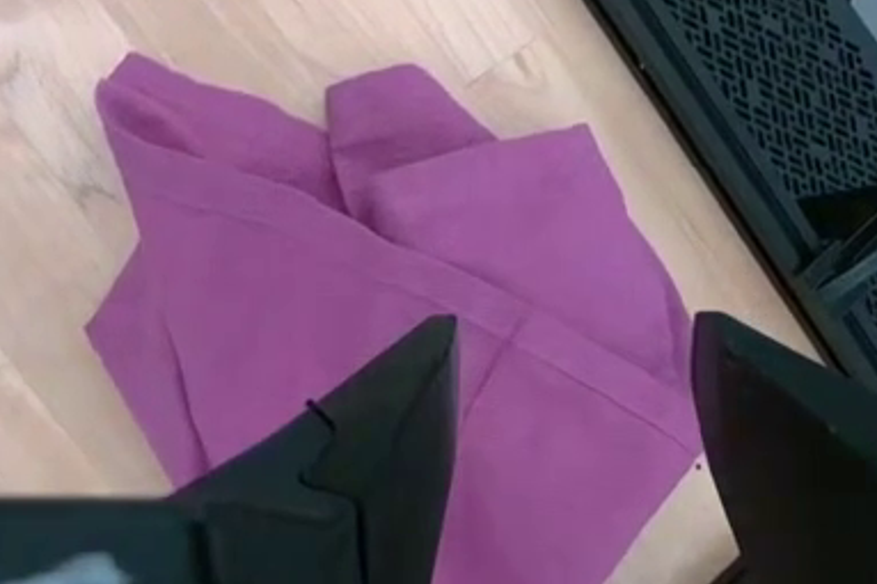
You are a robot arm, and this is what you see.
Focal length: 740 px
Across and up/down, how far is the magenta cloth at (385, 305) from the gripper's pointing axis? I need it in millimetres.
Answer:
It's 50 millimetres left and 59 millimetres down in the gripper's frame.
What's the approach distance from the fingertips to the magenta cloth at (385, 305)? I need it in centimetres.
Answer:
About 12.6 centimetres along the axis.
